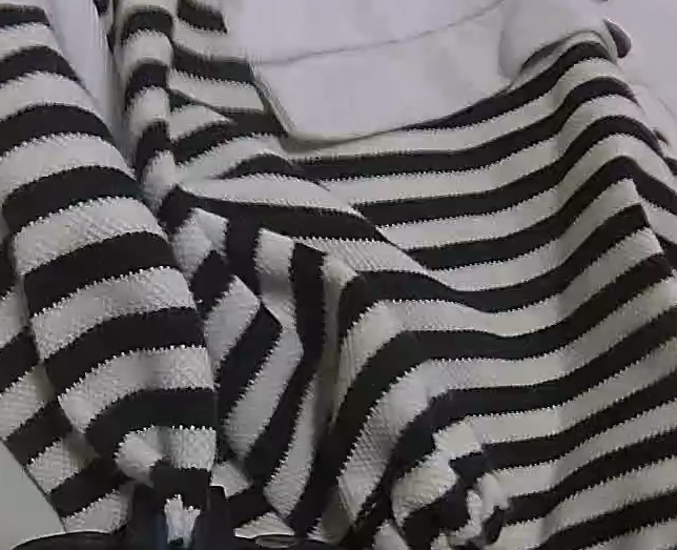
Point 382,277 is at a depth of 18.0 cm.
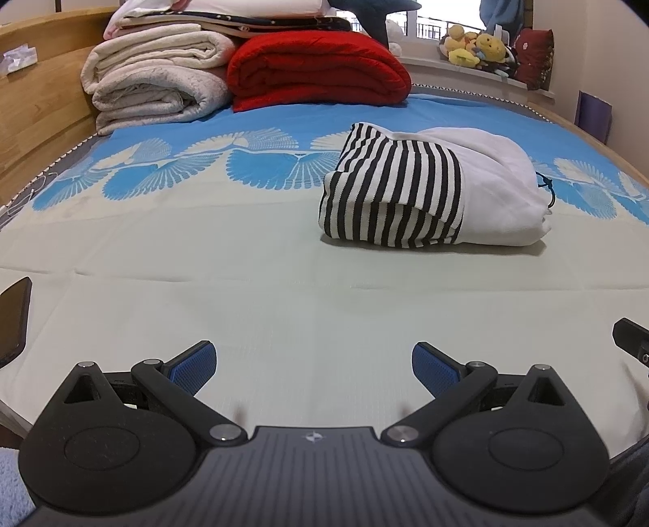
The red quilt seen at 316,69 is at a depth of 78.8 cm.
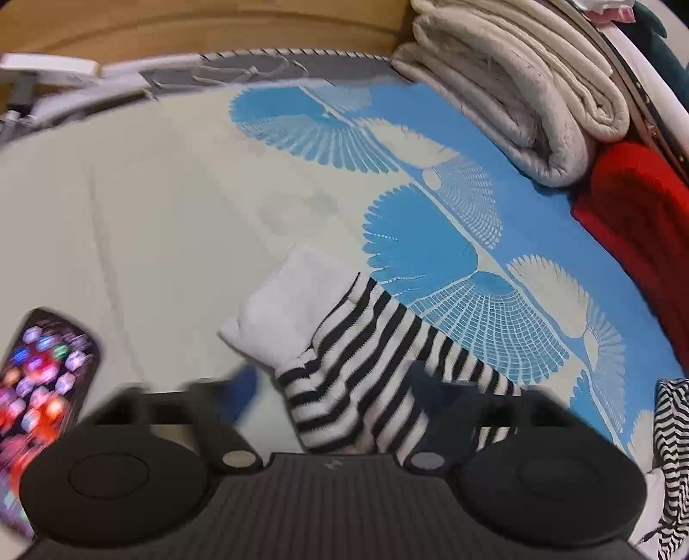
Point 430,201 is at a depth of 38.2 cm.
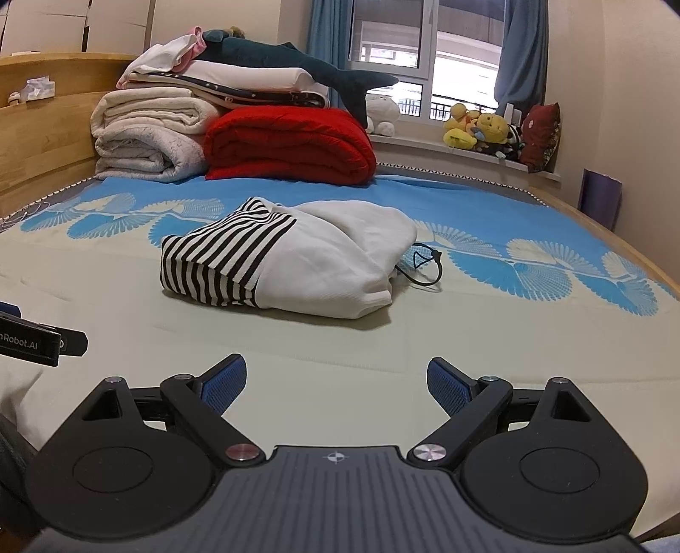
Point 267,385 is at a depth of 26.6 cm.
